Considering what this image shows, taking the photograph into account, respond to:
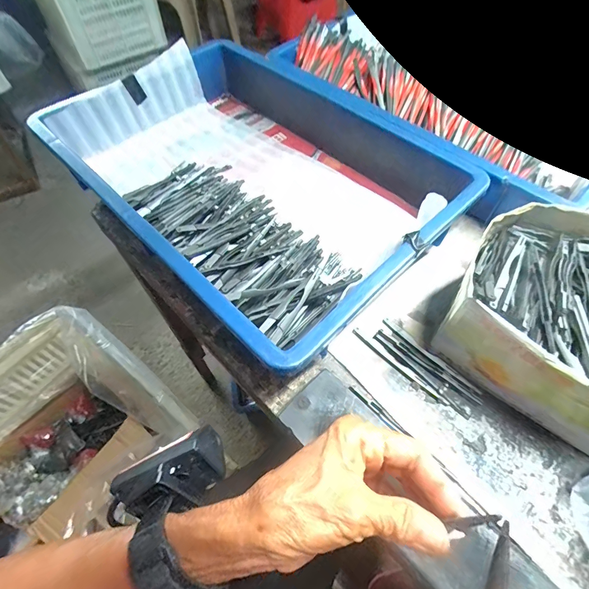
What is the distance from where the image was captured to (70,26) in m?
1.18

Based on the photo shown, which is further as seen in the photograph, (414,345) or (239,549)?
(414,345)

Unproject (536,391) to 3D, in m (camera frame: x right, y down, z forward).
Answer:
(0.180, 0.072, 0.274)

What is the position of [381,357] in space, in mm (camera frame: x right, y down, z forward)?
(79, 58, 337)

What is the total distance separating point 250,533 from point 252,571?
0.03 meters

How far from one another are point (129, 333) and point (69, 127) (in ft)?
2.27

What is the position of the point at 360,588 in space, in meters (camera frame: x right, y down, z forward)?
(0.074, 0.333, 0.416)

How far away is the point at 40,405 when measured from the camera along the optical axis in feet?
2.39

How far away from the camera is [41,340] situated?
67.2 centimetres

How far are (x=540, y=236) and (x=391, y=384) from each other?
0.18 meters

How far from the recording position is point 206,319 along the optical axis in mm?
362

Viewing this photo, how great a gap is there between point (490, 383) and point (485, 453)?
0.06m

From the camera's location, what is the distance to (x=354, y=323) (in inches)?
14.05

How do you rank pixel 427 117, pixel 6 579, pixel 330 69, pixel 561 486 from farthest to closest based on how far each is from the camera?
pixel 330 69
pixel 427 117
pixel 561 486
pixel 6 579

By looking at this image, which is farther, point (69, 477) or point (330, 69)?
point (69, 477)

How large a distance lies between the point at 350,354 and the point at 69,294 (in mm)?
998

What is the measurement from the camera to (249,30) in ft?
5.90

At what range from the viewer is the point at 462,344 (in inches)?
11.61

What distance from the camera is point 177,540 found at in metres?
0.19

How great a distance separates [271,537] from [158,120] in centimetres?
51.4

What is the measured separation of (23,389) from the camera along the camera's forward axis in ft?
2.20

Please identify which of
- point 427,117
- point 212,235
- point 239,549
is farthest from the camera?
point 427,117

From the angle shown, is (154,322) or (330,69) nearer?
(330,69)
